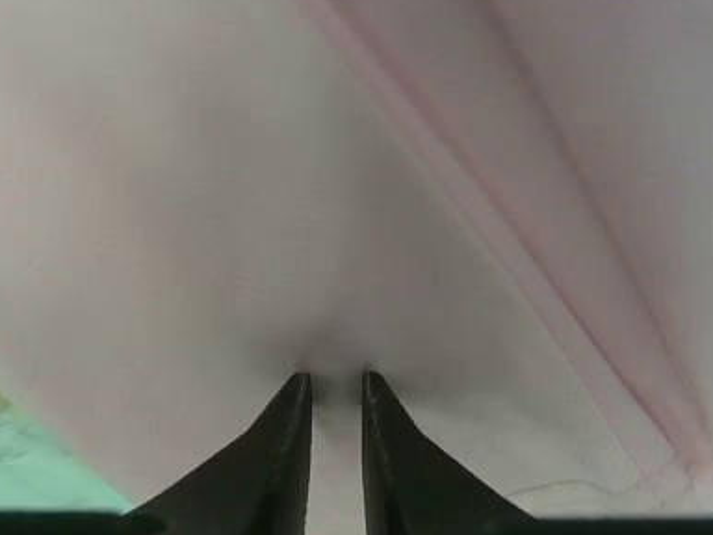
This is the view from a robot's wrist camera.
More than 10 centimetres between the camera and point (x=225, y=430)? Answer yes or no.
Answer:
Yes
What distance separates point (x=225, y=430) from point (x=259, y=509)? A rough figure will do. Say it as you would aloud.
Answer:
Nine centimetres
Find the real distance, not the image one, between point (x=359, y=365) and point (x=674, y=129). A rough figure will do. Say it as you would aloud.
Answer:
Seven centimetres
